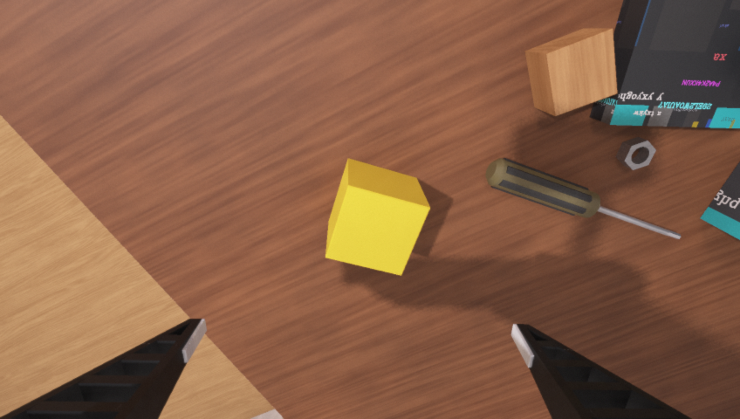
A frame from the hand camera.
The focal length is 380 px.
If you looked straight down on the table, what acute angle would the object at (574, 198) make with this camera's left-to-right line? Approximately 20°
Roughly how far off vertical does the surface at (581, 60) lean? Approximately 90°
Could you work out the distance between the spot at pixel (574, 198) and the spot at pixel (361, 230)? Approximately 130 mm
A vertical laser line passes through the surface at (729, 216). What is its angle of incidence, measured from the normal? Approximately 90°
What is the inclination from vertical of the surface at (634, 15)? Approximately 0°
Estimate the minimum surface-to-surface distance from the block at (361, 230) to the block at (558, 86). Approximately 77 mm
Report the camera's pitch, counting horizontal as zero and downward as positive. Approximately 64°
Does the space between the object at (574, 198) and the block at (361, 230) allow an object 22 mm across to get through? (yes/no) Yes
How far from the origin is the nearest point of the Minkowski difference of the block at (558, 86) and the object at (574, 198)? Approximately 31 mm
